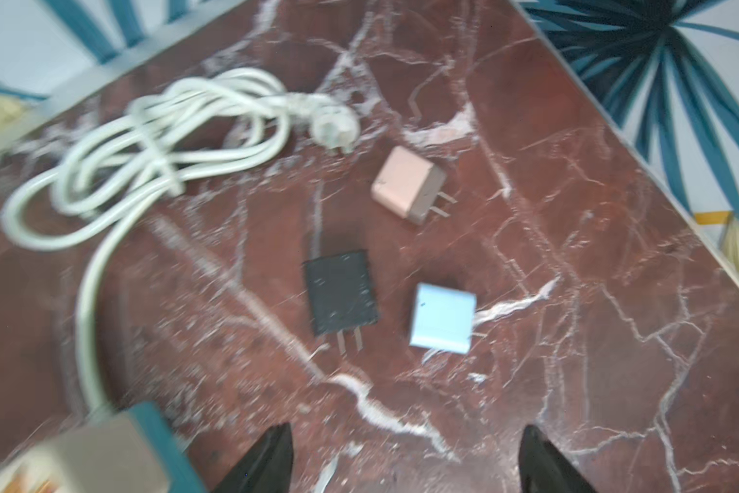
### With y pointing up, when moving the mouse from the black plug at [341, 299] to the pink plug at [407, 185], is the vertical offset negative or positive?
Positive.

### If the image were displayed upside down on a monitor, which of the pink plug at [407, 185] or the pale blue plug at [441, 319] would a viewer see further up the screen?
The pale blue plug.

